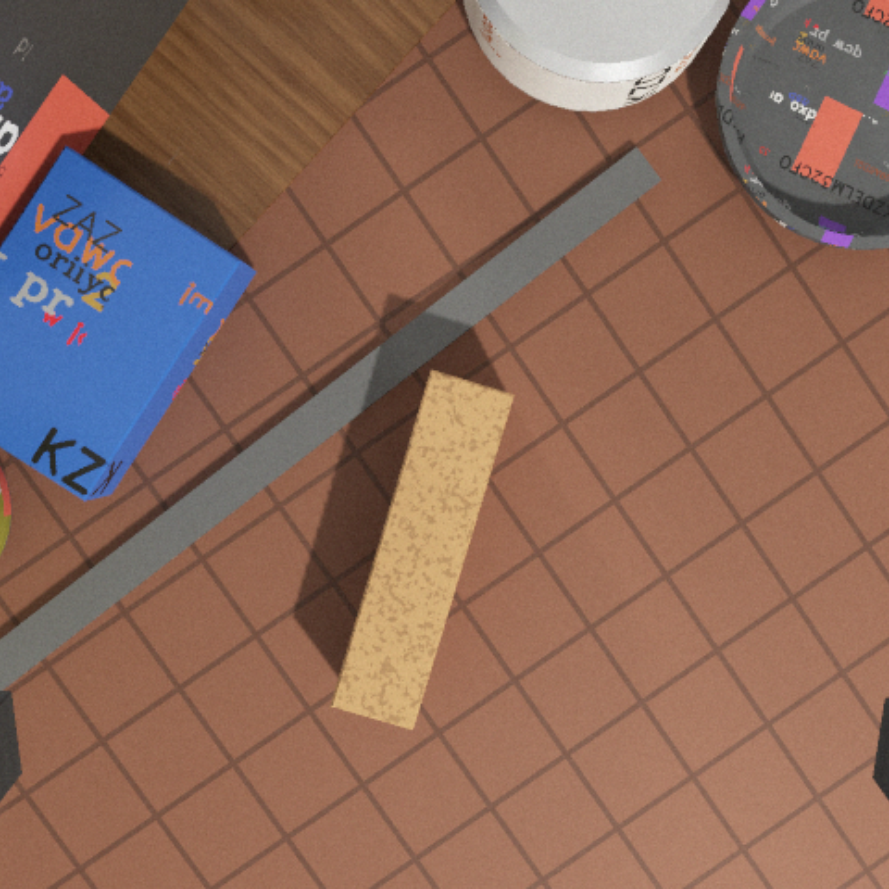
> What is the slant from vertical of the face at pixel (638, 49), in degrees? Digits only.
89
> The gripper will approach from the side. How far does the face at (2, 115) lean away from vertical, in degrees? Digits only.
0
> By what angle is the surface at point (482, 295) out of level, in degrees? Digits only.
0
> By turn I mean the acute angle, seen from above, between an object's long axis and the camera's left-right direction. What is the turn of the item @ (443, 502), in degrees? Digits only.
73
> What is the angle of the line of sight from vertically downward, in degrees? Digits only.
2
